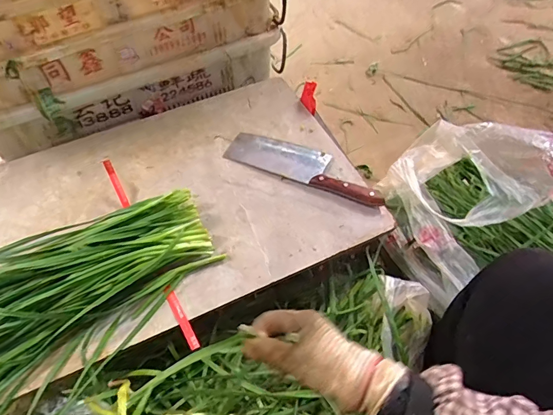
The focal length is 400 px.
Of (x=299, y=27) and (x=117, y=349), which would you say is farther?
(x=299, y=27)

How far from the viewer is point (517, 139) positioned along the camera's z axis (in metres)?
0.747

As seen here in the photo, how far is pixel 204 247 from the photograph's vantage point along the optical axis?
0.575 m

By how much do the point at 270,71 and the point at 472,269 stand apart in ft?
2.127

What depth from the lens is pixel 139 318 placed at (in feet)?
1.810

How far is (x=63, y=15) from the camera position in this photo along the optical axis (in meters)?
0.673

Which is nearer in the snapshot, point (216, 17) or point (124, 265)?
point (124, 265)

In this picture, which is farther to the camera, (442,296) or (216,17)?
(216,17)

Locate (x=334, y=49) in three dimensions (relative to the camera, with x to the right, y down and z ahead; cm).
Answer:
(23.2, -63.5, 162.1)

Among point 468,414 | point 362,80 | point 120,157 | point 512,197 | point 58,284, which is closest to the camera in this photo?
point 468,414

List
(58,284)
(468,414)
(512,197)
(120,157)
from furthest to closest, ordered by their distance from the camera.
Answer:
(120,157), (512,197), (58,284), (468,414)

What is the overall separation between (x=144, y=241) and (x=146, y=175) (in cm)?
18.3

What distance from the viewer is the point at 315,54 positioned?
1.673 meters

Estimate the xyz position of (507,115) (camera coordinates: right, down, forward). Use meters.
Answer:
(0.799, -0.318, 1.400)

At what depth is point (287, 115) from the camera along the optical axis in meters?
0.809

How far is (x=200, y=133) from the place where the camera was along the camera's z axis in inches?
30.46

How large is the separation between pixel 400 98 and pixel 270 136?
2.671ft

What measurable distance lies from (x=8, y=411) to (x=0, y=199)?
0.341m

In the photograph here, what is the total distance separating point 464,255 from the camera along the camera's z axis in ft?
2.167

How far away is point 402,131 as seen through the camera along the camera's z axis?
126.0 centimetres

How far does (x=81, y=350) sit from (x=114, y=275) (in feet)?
0.336

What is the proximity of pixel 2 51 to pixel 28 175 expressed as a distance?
0.207 meters

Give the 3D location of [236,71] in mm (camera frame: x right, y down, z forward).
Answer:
(-91, -312, 926)
